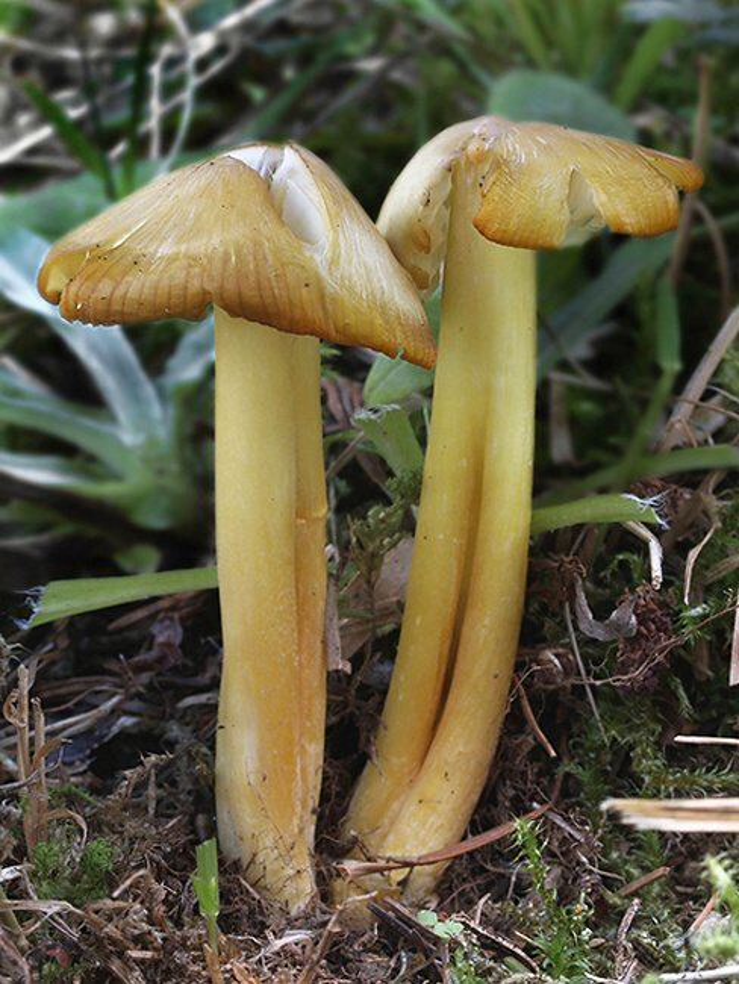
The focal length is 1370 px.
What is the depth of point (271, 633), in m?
0.165
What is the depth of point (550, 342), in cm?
22.4
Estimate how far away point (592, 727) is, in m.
0.174
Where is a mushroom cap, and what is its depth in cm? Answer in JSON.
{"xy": [244, 256], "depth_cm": 14.4}
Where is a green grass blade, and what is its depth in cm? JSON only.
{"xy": [112, 592], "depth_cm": 17.1}
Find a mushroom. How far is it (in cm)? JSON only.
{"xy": [479, 444], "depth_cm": 17.1}
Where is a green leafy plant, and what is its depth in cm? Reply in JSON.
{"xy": [555, 915], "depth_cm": 15.4}
